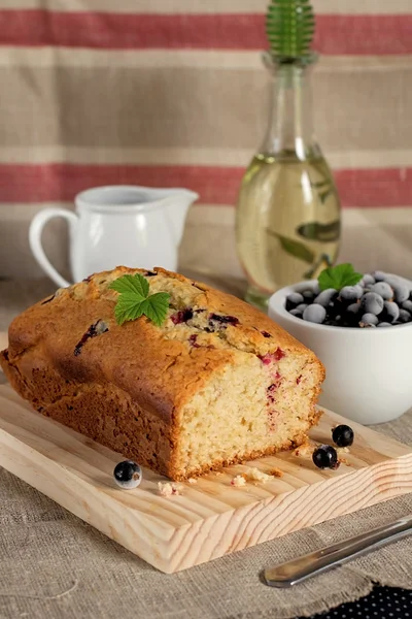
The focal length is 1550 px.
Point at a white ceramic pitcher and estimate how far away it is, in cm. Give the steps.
Location: (117, 230)
Opposite edges: (31, 249), (196, 199)
Size in the image = √((196 − 31)² + (249 − 199)²) = 172 px
True size ≈ 13.2 cm
Distance = focal length × true size / size in the image = 1550 × 13.2 / 172 = 119.0 cm
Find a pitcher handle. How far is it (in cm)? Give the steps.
Location: (37, 239)
Opposite edges: (48, 208), (48, 275)
Size in the image = 275 − 208 = 67 px
True size ≈ 5.2 cm
Distance = focal length × true size / size in the image = 1550 × 5.2 / 67 = 120.3 cm
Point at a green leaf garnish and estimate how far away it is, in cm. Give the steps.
Location: (138, 300)
Opposite edges: (109, 286), (166, 314)
Size in the image = √((166 − 109)² + (314 − 286)²) = 64 px
True size ≈ 4.0 cm
Distance = focal length × true size / size in the image = 1550 × 4.0 / 64 = 96.9 cm
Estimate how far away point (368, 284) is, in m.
1.055
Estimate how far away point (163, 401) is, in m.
0.923
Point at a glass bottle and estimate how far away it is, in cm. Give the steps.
Location: (287, 193)
Opposite edges: (265, 308), (296, 59)
Size in the image = √((296 − 265)² + (308 − 59)²) = 251 px
True size ≈ 19.5 cm
Distance = focal length × true size / size in the image = 1550 × 19.5 / 251 = 120.4 cm
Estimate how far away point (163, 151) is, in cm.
133.6
